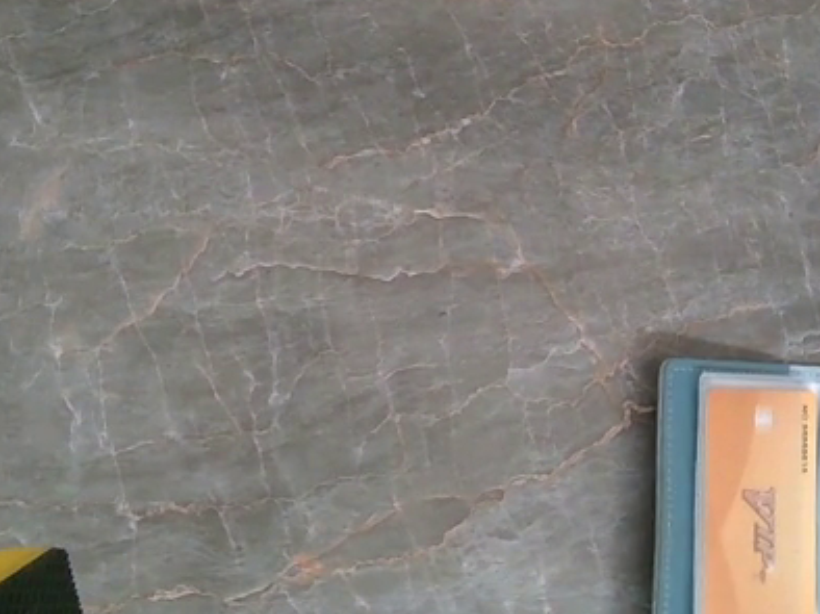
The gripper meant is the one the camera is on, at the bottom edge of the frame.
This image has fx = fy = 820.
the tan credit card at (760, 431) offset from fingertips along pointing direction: 0.17 m
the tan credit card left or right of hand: right
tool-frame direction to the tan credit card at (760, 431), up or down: down
